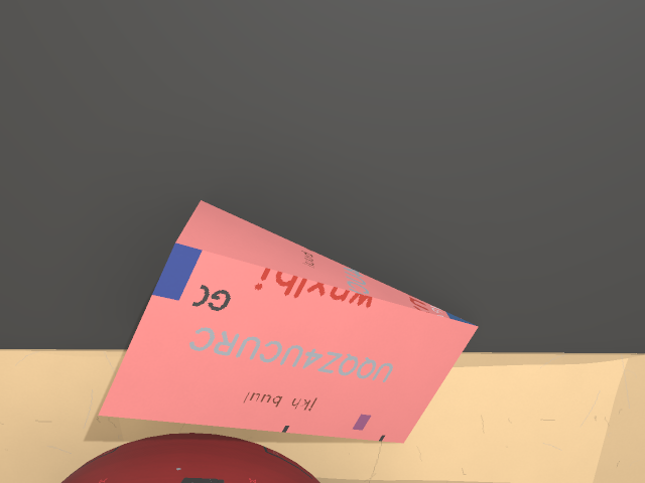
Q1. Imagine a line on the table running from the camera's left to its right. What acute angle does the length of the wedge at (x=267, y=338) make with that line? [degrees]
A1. 27°

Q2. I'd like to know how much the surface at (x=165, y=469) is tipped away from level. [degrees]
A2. 80°

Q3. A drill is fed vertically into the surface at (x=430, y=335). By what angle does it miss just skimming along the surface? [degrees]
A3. 68°

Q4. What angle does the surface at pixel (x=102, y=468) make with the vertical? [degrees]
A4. 13°

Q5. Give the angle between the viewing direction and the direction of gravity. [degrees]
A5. 19°

